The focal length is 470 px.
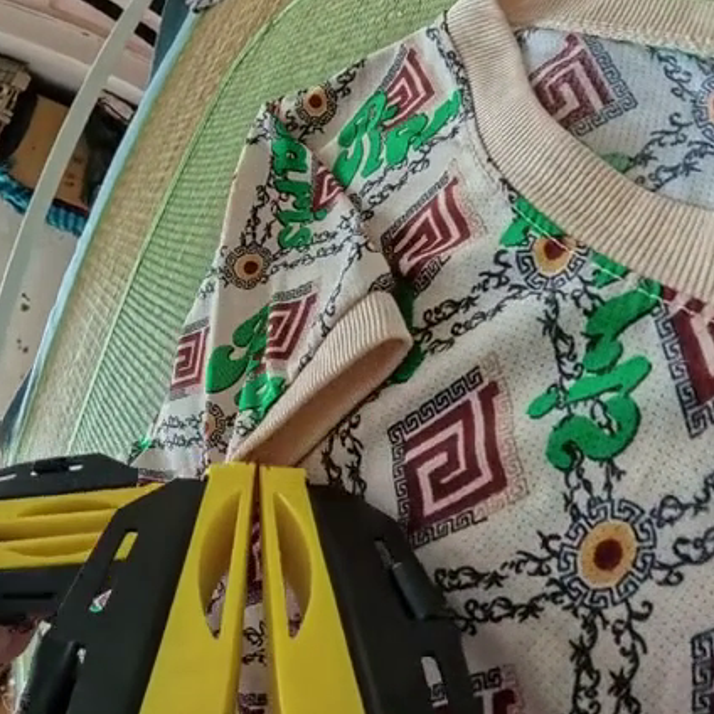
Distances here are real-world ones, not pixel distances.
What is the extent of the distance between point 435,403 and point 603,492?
0.157 feet

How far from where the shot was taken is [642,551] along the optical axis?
80 mm

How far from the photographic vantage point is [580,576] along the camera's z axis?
8.5 cm

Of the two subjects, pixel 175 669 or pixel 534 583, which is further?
pixel 534 583

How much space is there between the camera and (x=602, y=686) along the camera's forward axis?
0.235 feet

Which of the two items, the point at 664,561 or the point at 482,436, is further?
the point at 482,436

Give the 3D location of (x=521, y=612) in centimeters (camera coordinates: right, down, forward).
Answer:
(3.7, 5.1, 8.9)

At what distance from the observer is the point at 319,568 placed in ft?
0.272

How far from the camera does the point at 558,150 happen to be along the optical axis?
12.1cm

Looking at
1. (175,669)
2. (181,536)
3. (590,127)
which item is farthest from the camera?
(590,127)

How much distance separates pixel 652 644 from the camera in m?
0.070

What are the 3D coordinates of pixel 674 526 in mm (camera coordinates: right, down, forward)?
(62, 27, 78)

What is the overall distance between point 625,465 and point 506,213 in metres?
0.072

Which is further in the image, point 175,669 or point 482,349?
point 482,349

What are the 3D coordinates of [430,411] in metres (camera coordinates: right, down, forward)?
(0.019, 0.014, 0.123)

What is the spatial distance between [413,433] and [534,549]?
4.4cm

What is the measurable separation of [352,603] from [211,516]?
36 mm

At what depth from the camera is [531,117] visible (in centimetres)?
13.0

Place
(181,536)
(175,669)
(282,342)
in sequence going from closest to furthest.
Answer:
(175,669) < (181,536) < (282,342)

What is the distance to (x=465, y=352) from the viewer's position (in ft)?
0.404

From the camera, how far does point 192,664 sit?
0.191 feet

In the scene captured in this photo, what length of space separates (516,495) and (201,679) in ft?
0.247

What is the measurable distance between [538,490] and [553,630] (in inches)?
1.16
